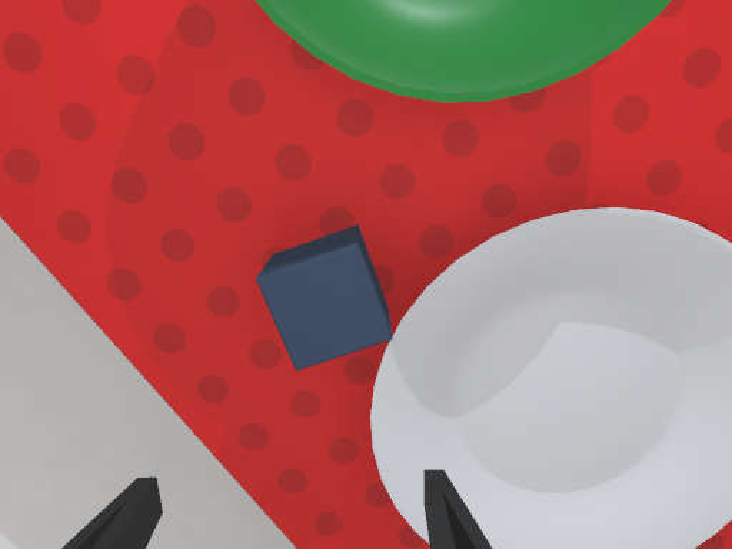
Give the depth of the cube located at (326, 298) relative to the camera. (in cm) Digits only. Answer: 21.0
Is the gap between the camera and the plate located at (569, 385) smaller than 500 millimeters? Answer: yes
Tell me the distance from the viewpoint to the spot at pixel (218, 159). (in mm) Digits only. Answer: 238
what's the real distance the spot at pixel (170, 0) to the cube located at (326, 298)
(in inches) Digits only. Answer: 5.7
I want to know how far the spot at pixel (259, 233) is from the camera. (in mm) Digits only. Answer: 247
